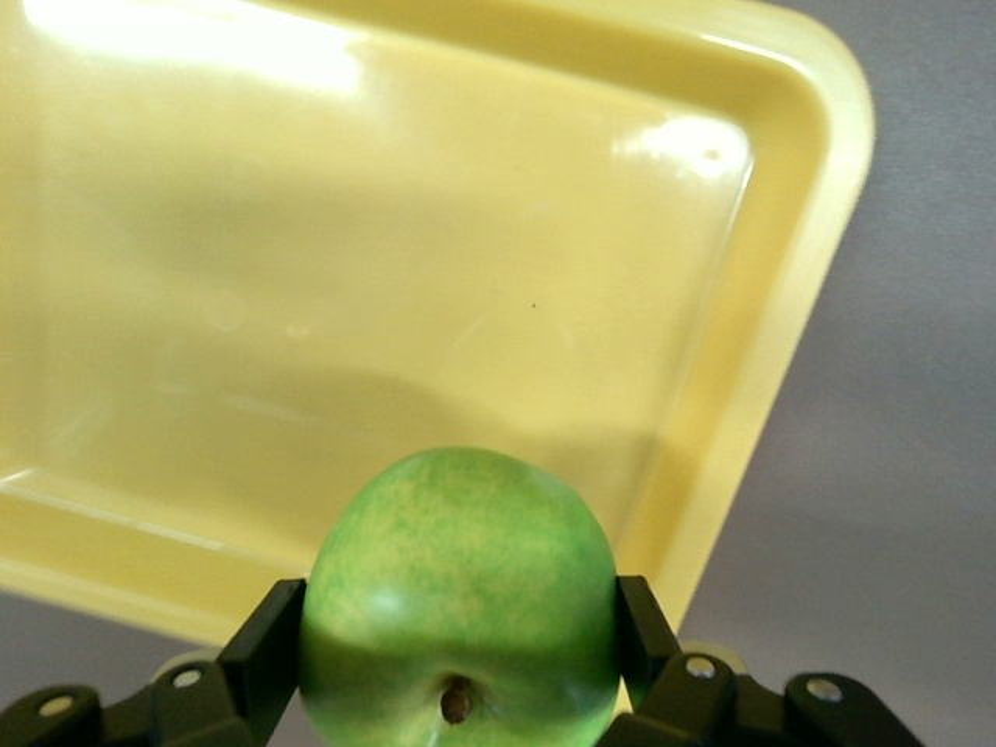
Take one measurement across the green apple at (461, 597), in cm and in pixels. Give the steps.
Actual span ≈ 7.4 cm
Opposite edges: (305, 597), (621, 597)
Apparent span = 621 - 305 = 316 px
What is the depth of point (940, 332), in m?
0.210
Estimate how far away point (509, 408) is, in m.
0.226
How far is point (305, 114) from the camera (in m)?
0.204
